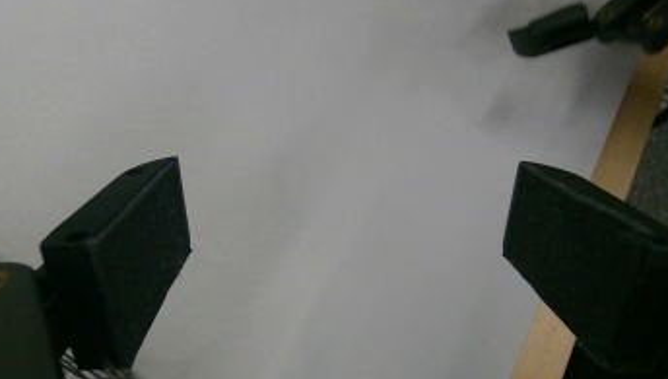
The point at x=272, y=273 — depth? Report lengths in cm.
It's about 22 centimeters away.
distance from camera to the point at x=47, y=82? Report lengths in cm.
Around 26 centimeters.
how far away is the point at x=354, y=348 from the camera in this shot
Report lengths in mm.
Close to 216 millimeters.
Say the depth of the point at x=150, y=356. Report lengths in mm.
Looks like 205 millimeters.
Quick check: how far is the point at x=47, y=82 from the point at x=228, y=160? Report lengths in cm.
My estimate is 13 centimeters.
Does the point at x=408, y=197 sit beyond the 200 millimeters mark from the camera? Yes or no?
yes
